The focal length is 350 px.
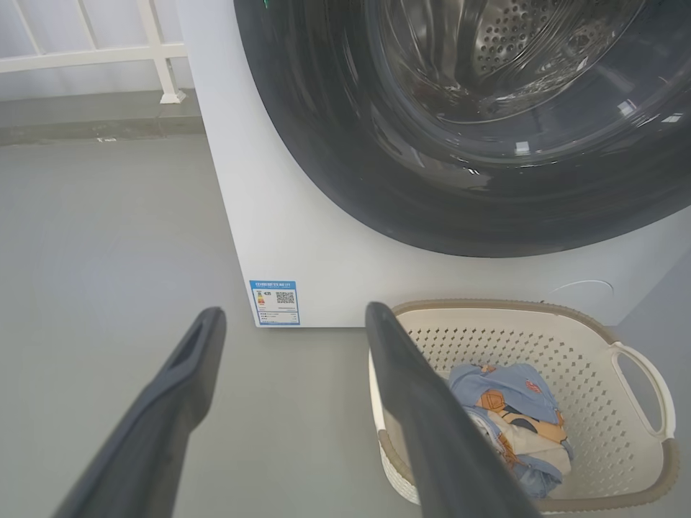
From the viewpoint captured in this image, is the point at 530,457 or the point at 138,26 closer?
the point at 530,457

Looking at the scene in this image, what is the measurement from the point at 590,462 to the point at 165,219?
2.712 feet

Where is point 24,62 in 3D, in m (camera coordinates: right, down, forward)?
(-0.928, -0.574, 0.885)

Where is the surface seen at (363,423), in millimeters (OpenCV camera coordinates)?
(22, 219, 482)

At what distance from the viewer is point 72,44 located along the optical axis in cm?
87.8

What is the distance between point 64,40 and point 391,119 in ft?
3.60

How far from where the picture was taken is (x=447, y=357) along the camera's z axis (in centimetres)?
52.1

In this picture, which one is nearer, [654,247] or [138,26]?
[654,247]

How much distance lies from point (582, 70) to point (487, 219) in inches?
6.51

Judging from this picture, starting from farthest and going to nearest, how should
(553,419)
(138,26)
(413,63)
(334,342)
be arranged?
(138,26) > (334,342) > (553,419) > (413,63)

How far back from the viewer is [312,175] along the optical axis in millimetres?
331

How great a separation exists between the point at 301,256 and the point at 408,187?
163 millimetres

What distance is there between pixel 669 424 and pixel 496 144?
0.31 m

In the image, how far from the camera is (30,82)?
1.00 metres

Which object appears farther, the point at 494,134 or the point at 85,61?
the point at 85,61

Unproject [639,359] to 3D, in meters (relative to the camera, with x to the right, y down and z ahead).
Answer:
(0.306, 0.105, 0.398)

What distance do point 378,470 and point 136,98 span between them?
1.22 meters

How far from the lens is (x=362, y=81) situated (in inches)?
11.67

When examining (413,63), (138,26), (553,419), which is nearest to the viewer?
(413,63)

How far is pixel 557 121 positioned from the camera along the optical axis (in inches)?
14.48

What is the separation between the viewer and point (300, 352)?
1.811 ft

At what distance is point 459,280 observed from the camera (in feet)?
1.62

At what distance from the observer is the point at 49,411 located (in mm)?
459
